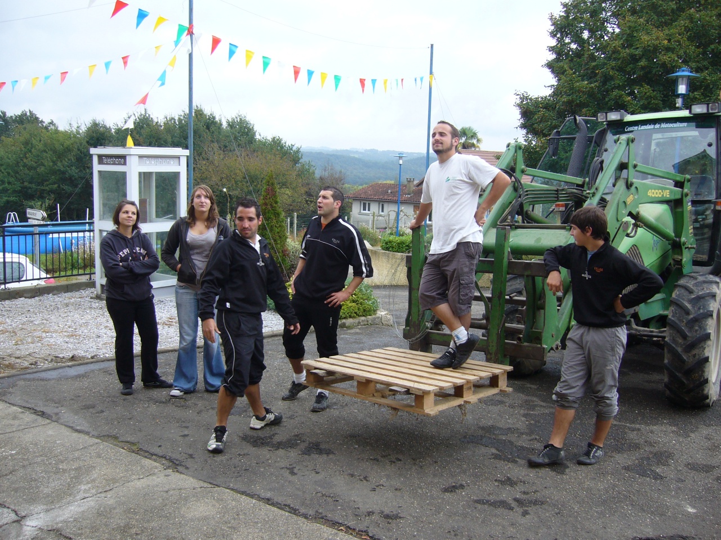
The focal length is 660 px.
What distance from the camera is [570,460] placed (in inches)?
182

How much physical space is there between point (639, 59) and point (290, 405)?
16983 mm

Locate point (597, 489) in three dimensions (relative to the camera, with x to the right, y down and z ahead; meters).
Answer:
(1.51, 1.40, 4.18)

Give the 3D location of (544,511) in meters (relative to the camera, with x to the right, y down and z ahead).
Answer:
(1.08, 1.42, 3.85)

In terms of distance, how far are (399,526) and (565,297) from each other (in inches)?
105

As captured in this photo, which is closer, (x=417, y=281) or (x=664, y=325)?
(x=417, y=281)

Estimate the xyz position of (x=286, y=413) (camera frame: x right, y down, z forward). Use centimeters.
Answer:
(-62, 121, 554)

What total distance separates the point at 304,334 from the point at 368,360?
0.76 meters

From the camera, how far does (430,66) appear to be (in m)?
21.9

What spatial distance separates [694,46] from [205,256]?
56.2ft

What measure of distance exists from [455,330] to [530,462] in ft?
3.41

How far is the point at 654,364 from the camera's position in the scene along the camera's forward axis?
7.66 metres

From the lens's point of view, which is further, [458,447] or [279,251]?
[279,251]

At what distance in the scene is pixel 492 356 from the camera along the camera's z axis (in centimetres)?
512

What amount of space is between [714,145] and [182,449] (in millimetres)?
5878

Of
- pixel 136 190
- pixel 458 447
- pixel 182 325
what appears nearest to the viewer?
pixel 458 447

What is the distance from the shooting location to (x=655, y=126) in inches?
275

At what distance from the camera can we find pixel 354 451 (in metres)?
4.71

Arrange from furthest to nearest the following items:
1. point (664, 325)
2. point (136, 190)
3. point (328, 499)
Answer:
1. point (136, 190)
2. point (664, 325)
3. point (328, 499)

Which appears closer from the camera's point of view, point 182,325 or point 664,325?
point 182,325

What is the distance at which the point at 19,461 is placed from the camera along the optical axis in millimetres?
4438

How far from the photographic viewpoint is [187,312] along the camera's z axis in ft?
19.6

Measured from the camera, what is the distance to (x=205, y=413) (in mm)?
5484
